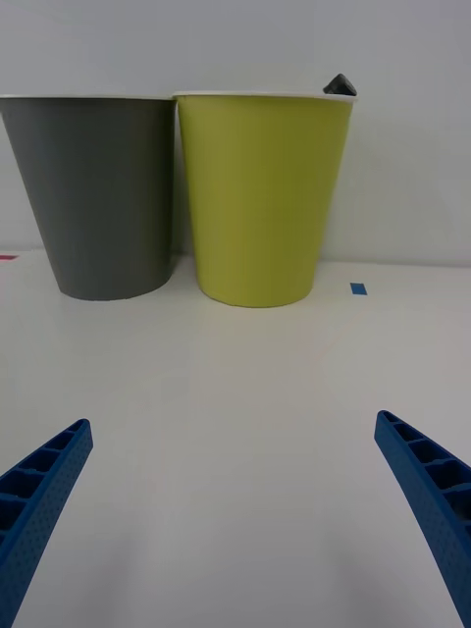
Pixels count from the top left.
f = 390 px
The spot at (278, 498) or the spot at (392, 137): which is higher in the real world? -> The spot at (392, 137).
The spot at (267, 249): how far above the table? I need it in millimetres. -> 77 mm.
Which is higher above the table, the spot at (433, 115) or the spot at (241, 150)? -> The spot at (433, 115).
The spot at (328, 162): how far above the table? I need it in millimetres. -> 167 mm.
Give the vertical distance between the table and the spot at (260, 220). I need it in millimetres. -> 111 mm.
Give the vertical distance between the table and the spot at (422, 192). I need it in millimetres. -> 112 mm.
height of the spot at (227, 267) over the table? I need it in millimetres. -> 50 mm.
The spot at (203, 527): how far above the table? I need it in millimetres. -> 0 mm.
